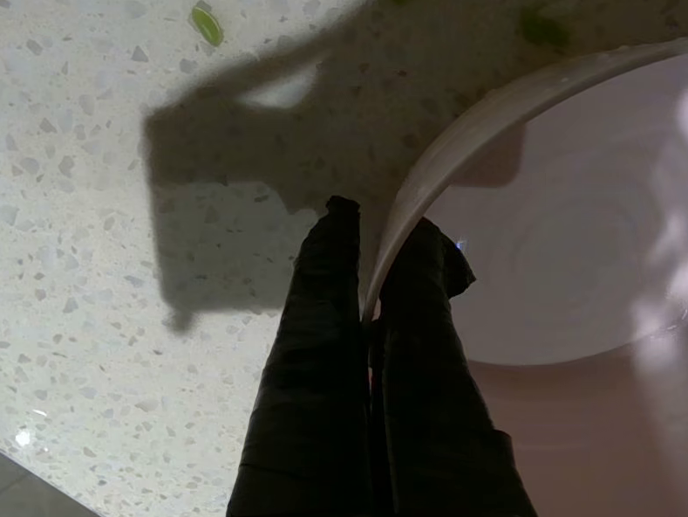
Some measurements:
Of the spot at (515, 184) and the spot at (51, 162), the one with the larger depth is the spot at (515, 184).
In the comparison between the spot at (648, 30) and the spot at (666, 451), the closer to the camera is the spot at (648, 30).
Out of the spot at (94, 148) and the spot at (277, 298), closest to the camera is the spot at (94, 148).
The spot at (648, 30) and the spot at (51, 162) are 13.9 centimeters apart.
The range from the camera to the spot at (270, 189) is 13.9 centimeters.
